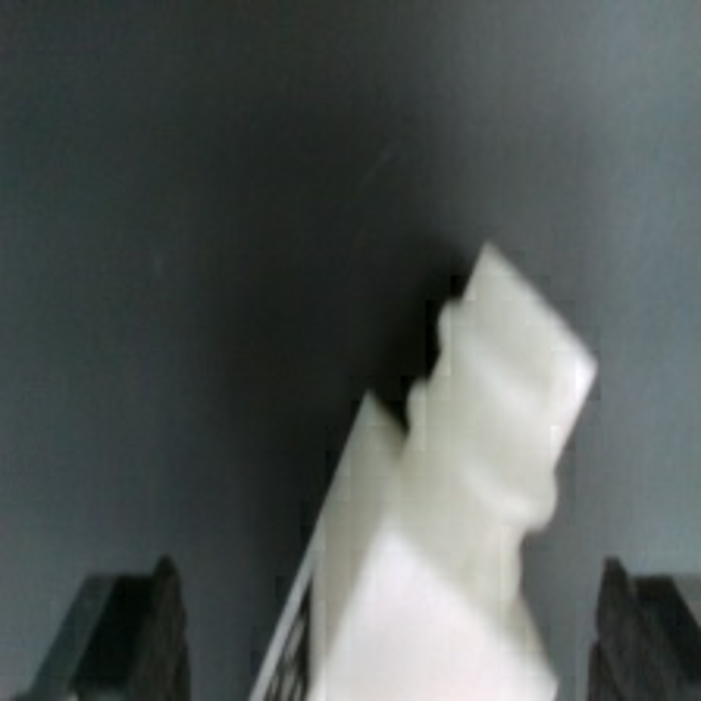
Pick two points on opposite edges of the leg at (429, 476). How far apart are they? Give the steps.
Real span ~ 3.8 cm
Opposite edges: (339, 465), (554, 492)
Span in the image = sqrt((554 - 339)**2 + (492 - 465)**2) = 217 px
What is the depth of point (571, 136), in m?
0.091
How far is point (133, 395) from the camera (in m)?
0.093
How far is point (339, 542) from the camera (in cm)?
8.3
